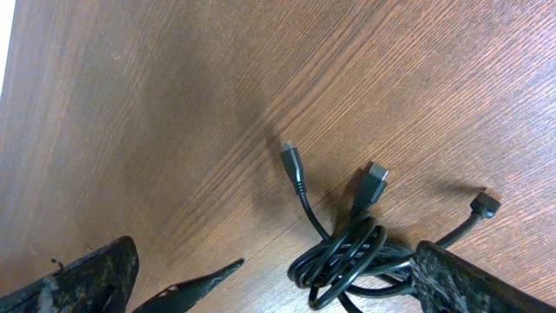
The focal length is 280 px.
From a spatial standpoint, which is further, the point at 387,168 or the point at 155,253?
the point at 155,253

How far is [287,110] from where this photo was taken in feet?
0.88

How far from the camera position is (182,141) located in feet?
1.10

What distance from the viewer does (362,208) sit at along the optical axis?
0.26 m

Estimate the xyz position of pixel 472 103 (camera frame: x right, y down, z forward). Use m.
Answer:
(0.145, -0.038, 0.206)

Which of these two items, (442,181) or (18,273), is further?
(18,273)

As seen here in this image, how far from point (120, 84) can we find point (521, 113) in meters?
0.41

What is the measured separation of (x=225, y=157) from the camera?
1.032 feet

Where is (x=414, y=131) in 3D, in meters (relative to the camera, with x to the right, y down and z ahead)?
(0.113, -0.019, 0.228)

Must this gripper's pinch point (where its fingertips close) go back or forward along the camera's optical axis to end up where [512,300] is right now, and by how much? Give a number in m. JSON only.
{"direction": "back", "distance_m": 0.036}

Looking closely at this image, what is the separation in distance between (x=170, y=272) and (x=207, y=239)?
0.10 meters

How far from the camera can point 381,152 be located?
0.24m

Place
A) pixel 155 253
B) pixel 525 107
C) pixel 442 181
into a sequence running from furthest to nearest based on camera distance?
pixel 155 253
pixel 442 181
pixel 525 107

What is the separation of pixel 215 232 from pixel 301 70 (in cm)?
22.1

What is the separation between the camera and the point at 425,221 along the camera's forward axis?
0.797 feet

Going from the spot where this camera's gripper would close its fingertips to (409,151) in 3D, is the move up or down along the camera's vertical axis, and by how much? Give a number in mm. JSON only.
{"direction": "up", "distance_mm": 38}

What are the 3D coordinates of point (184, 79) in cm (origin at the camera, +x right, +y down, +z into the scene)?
(-10.0, -8.3, 31.0)

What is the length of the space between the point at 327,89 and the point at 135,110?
248 millimetres

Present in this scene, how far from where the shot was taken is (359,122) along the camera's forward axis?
0.24m

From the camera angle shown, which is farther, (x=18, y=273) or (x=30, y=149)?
(x=18, y=273)

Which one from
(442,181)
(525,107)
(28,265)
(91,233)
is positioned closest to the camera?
(525,107)

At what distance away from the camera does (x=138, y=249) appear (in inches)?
17.02

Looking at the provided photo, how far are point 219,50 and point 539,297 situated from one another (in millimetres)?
349

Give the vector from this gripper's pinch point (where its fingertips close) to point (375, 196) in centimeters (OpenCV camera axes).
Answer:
(9.0, 0.3, 15.8)

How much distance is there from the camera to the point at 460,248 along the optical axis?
0.777ft

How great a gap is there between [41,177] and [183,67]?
0.40 m

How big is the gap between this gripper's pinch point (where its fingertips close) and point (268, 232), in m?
0.23
